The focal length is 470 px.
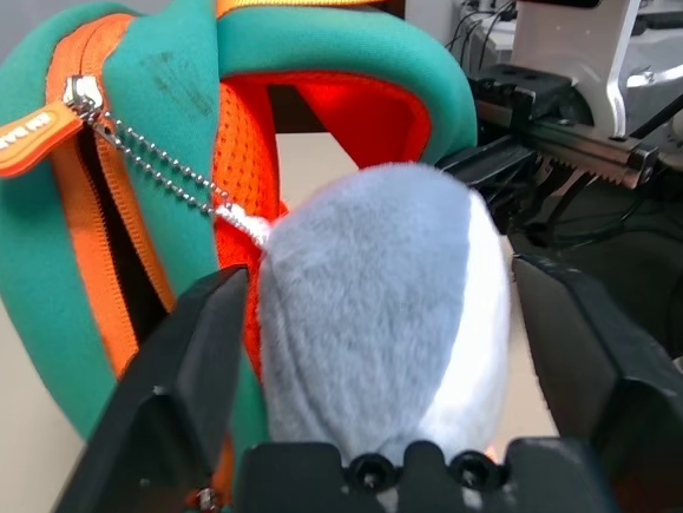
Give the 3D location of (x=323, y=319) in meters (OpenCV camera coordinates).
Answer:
(-0.004, 0.015, 0.111)

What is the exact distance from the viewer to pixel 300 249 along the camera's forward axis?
0.122 meters

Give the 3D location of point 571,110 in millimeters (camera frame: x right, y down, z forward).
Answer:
(101, -64, 201)

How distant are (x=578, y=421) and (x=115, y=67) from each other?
0.136 metres

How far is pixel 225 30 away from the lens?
0.139 metres

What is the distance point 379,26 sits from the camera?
0.136 m

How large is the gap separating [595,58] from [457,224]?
0.133 metres

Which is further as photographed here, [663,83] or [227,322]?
[663,83]

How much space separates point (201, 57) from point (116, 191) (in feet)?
0.145

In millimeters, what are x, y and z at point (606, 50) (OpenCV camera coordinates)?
(110, -86, 190)

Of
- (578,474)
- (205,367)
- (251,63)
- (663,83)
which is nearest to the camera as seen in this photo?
(578,474)

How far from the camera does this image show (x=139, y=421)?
7.3cm

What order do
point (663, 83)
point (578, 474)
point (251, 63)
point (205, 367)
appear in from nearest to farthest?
point (578, 474), point (205, 367), point (251, 63), point (663, 83)

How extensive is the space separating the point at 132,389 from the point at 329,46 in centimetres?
10.5

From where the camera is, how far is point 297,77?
13.9cm

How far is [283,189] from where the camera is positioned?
22.82 inches

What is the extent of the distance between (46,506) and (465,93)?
302 mm

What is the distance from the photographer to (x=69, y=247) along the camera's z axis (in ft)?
0.448

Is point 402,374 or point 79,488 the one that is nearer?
point 79,488

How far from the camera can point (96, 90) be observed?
123 millimetres

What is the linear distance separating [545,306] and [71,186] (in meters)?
0.131

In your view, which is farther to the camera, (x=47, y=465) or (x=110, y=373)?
(x=47, y=465)

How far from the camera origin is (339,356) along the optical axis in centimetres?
10.6
